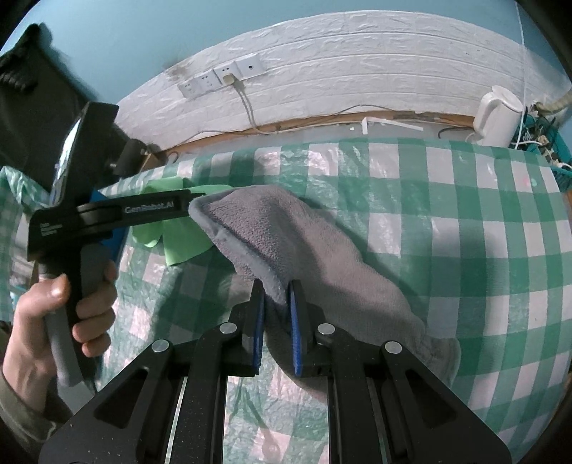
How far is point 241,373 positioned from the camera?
64 mm

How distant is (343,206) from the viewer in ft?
0.616

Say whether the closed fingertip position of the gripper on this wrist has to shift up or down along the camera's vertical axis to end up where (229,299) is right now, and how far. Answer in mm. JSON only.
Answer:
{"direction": "down", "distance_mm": 27}

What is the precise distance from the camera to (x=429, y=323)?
0.131 metres

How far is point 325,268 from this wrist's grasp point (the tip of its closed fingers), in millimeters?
35

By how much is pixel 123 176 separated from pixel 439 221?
43.42 inches

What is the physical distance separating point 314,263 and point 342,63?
0.659 m

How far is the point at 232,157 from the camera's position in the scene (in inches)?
9.40

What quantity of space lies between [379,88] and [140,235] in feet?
2.468

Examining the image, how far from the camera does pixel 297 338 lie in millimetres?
72

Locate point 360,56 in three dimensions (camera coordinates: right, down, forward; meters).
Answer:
(0.244, -0.512, 0.462)

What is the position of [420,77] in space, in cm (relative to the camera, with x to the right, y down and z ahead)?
(44.9, -48.1, 45.3)

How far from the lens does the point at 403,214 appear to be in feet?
0.549

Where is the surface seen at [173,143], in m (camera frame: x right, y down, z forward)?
(-0.518, -0.439, 0.955)

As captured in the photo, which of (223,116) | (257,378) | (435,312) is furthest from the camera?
(223,116)

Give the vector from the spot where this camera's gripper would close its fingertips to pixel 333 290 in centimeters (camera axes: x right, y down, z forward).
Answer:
(3.5, 0.2, 0.7)

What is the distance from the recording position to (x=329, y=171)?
198mm

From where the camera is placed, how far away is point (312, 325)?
0.081m

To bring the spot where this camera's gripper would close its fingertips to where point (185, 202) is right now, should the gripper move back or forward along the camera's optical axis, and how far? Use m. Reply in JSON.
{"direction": "forward", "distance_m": 0.024}

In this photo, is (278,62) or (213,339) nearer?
(213,339)

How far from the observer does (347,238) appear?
0.156 metres

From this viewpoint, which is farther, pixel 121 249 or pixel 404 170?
pixel 121 249

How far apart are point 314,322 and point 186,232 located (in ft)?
0.601

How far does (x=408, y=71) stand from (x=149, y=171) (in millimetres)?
737

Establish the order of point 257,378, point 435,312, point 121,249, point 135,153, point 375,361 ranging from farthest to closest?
point 135,153 → point 121,249 → point 257,378 → point 435,312 → point 375,361

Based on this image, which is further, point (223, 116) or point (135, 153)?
point (135, 153)

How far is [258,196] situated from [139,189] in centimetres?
25.9
